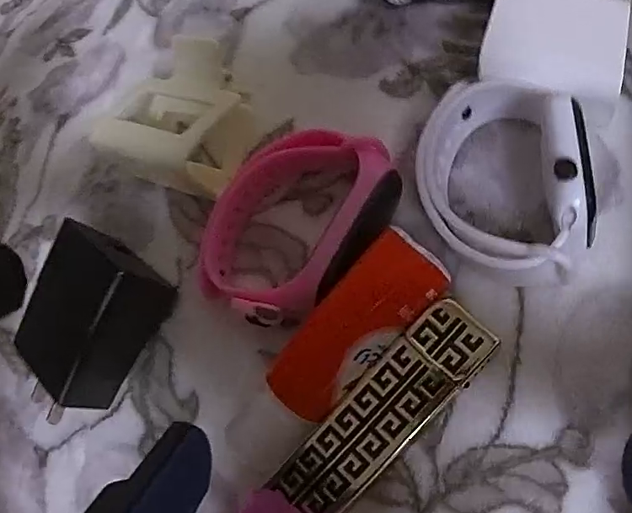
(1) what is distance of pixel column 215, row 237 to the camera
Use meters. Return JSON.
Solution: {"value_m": 0.160}
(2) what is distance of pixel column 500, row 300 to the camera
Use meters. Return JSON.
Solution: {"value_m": 0.137}
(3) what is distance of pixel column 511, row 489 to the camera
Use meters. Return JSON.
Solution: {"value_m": 0.121}
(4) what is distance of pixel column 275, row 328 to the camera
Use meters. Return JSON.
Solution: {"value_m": 0.157}
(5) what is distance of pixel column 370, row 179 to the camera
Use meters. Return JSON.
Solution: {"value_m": 0.142}
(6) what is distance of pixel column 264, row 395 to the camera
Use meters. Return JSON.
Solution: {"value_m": 0.152}
